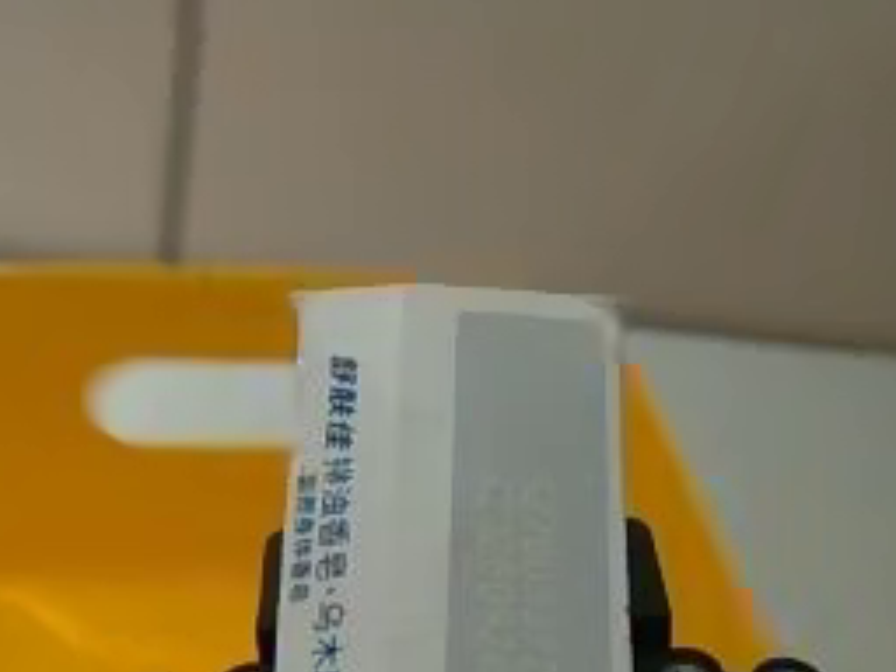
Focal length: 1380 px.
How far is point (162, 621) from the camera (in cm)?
41.7
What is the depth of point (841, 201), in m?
0.511
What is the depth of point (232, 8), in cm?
46.4
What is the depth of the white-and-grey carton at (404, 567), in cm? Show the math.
True span ≈ 3.7 cm
Edge pixels: (280, 565), (623, 572)
Span in pixels = √((623 − 280)² + (572 − 565)²) = 343 px
Depth = focal length × true span / span in pixels = 1380 × 3.7 / 343 = 14.9 cm
